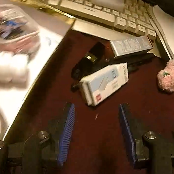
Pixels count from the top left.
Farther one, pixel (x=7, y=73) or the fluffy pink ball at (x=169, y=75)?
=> fluffy pink ball at (x=169, y=75)
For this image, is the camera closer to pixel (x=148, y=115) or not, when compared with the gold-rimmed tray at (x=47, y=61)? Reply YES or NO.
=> NO.
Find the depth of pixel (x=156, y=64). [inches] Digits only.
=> 10.8
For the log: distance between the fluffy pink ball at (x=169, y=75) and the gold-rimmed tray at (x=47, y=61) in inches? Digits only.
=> 7.7
